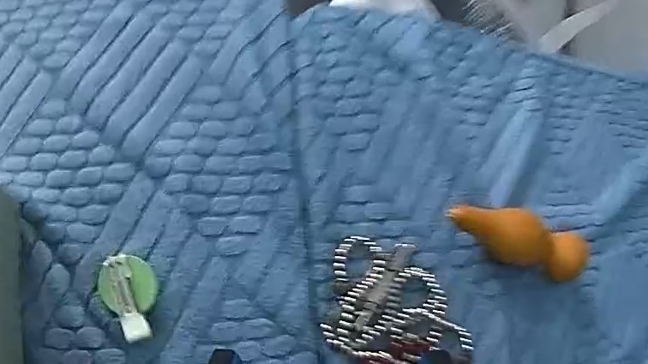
The blue quilted cover at 182,146 is fixed in place; which horizontal direction should the orange gourd-shaped charm be shifted to reach it?
Answer:
left
What horizontal direction, left or right, takes the orange gourd-shaped charm to the small green round clip in this picture?
Answer:
left
Would you say the orange gourd-shaped charm is narrower than 1 cm? Return a boolean.
Answer:
false
